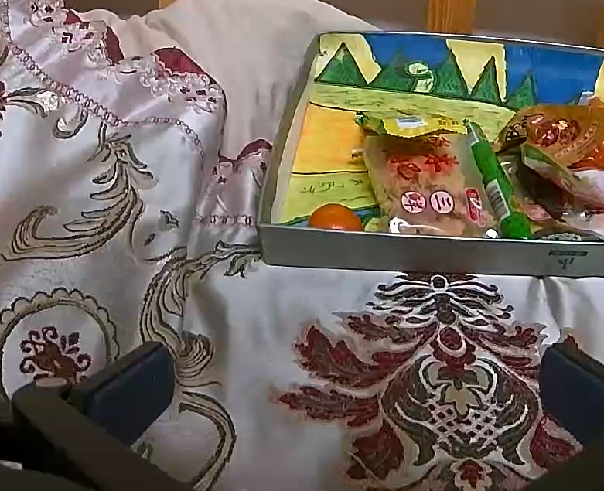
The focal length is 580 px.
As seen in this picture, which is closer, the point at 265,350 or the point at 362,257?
the point at 265,350

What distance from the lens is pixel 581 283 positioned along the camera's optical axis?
0.32 metres

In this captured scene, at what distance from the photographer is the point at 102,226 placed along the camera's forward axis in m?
0.28

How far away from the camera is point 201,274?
1.125ft

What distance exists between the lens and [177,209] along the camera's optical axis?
1.059 feet

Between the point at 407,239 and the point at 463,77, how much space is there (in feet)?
0.73

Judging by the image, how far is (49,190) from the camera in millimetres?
313

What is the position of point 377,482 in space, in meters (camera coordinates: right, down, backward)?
(0.029, 0.098, -0.221)

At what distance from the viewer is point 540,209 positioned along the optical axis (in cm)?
35.2

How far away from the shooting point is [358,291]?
12.76 inches

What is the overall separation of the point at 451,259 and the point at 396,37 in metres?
0.25

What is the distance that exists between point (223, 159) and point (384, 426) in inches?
9.82

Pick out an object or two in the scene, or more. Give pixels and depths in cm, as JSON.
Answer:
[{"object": "shallow grey box", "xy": [508, 254], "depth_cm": 31.9}, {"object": "orange-red packet", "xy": [593, 136], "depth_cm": 34.2}, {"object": "green stick pack", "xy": [496, 175], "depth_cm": 36.4}, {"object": "small orange fruit", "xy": [334, 217], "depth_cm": 34.4}]

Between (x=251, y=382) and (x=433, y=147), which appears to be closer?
(x=251, y=382)

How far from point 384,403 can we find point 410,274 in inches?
4.01

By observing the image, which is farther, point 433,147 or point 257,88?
point 257,88

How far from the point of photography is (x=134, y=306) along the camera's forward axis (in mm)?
278

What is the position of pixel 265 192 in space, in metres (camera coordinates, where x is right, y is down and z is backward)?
(-0.023, -0.033, -0.358)
